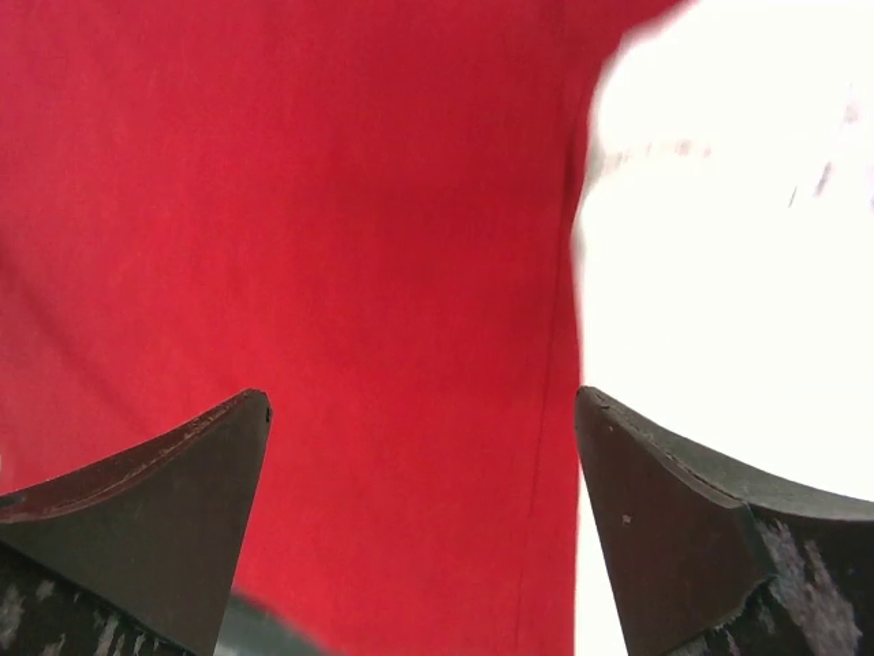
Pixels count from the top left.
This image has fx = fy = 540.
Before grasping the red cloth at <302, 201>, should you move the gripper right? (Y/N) N
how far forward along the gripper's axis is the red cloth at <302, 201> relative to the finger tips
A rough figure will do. The red cloth at <302, 201> is 13 cm ahead.
